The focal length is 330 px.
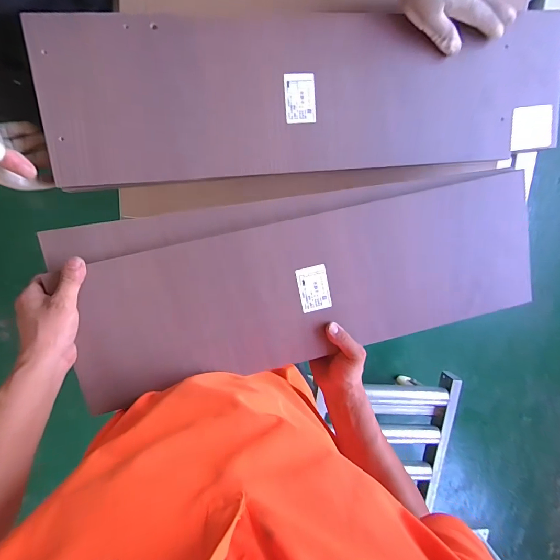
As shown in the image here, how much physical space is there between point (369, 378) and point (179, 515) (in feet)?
5.334

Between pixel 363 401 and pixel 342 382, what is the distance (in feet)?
0.127

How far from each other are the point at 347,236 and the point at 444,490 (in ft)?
7.890

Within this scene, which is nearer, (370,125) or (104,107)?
(104,107)

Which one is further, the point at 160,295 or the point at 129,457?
the point at 160,295

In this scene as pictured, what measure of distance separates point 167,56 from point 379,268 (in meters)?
0.386

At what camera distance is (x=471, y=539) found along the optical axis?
0.347 meters

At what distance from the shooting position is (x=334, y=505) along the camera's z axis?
0.253 m

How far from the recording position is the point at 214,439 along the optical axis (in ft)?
0.977

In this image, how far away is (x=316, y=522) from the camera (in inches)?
9.21

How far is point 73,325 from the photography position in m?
0.389

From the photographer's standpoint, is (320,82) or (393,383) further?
(393,383)

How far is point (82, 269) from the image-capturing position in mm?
394

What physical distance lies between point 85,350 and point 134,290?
99mm

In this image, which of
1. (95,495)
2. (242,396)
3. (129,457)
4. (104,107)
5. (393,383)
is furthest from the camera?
(393,383)

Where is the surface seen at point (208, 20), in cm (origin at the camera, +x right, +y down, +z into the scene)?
(-8.8, -31.9, 41.0)

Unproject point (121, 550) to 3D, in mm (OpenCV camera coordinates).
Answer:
(-99, 169, 208)

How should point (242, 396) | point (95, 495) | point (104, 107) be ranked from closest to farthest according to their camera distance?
point (95, 495) → point (242, 396) → point (104, 107)

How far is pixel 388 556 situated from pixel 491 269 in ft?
1.308

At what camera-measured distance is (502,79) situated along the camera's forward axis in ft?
1.567

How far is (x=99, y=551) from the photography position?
0.681 feet

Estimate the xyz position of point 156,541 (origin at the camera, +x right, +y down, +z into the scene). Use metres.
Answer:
(-0.079, 0.168, 0.214)

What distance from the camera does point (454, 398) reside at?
145.8 cm
